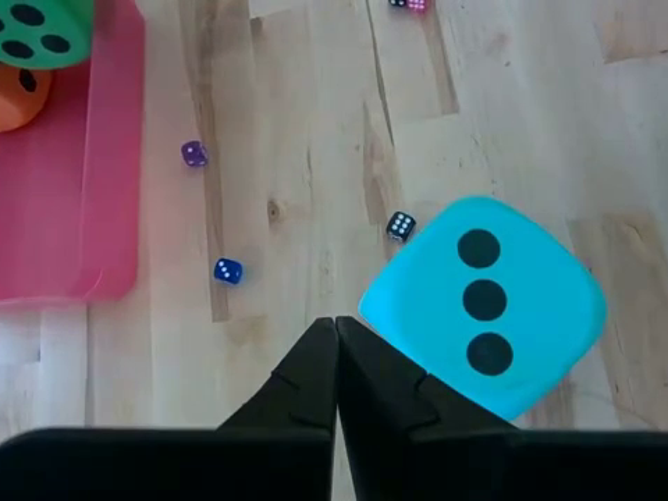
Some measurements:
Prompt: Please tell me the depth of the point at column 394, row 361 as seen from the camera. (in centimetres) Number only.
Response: 8.2

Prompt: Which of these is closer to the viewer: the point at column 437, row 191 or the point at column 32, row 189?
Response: point at column 437, row 191

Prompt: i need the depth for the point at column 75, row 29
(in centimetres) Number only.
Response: 26.8

